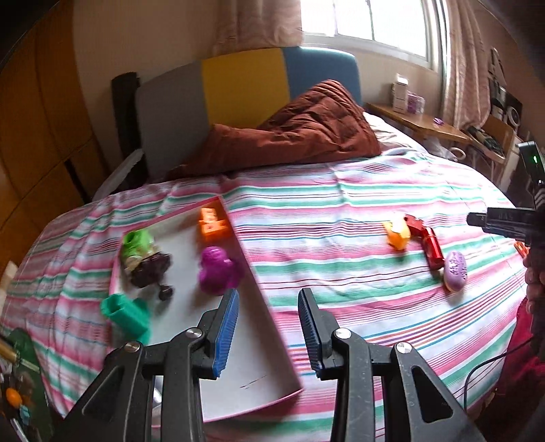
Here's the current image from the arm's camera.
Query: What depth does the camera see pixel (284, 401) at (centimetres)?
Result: 14.4 centimetres.
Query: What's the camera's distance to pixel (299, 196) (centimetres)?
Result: 36.1 centimetres.
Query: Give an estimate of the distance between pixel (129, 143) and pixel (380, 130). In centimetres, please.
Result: 118.8 centimetres.
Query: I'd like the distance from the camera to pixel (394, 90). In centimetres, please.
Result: 76.7 centimetres.
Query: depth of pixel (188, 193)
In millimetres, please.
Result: 405 millimetres.
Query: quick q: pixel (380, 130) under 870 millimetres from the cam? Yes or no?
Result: Yes.
